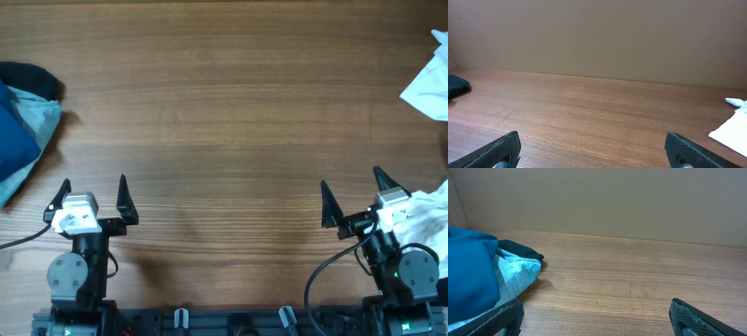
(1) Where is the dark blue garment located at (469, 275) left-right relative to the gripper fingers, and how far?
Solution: Left by 19.5 cm
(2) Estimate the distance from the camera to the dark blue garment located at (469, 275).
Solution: 22.8 cm
